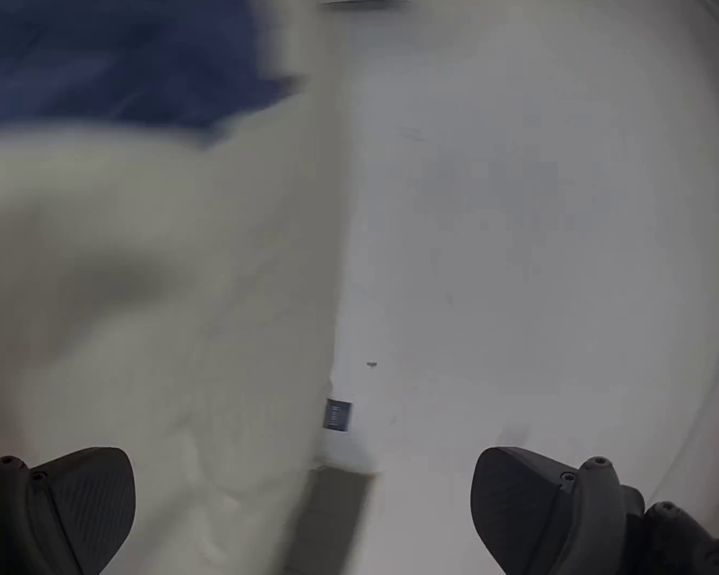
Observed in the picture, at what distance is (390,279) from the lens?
126.3 cm

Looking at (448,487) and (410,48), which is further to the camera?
(448,487)

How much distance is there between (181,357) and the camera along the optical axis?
0.28 meters

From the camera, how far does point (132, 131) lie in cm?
16.5

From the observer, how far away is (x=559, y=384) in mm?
1232

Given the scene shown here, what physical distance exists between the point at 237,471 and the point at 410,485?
4.043 feet

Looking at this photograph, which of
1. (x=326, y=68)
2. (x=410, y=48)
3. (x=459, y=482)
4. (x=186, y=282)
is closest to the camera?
(x=186, y=282)

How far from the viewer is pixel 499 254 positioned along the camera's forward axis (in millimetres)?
1194

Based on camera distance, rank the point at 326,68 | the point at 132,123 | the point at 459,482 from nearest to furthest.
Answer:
the point at 132,123 → the point at 326,68 → the point at 459,482

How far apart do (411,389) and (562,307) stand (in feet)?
2.53

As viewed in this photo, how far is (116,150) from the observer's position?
0.15 meters

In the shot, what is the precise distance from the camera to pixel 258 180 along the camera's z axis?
0.37 m

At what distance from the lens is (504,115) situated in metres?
1.09

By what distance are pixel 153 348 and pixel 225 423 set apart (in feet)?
0.81

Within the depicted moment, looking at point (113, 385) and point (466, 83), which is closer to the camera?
point (113, 385)

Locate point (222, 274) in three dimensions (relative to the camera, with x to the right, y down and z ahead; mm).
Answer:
(-159, -16, 334)

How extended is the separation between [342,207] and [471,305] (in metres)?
0.69

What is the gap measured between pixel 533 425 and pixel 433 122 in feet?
4.71

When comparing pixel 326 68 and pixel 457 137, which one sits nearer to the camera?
pixel 326 68

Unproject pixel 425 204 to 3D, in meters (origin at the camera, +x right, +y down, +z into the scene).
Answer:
(0.270, -0.329, 1.198)

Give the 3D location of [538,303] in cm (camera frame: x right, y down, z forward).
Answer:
(77.3, 5.9, 120.0)

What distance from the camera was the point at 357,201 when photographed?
122.5cm

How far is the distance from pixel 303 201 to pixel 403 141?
79.7cm
